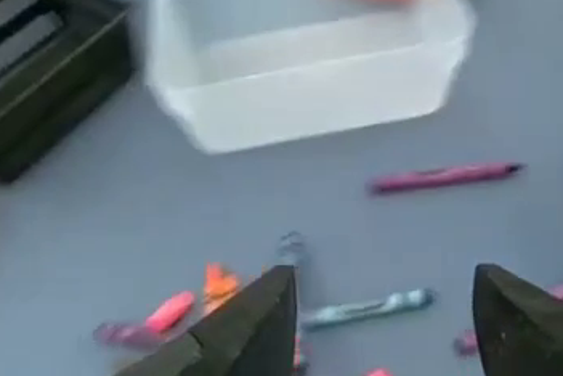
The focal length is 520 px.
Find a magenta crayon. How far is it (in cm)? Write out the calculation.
Position in the image: (486, 172)
Edge pixels: (369, 186), (522, 167)
Size in the image = √((522 - 369)² + (186 - 167)²) = 154 px
Real size ≈ 9.4 cm
Distance from the camera = focal length · real size / size in the image = 520 · 9.4 / 154 = 31.7 cm
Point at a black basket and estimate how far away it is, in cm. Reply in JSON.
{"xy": [2, 79], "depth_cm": 38.7}
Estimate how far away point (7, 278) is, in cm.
30.8
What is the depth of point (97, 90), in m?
0.373
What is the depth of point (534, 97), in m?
0.349
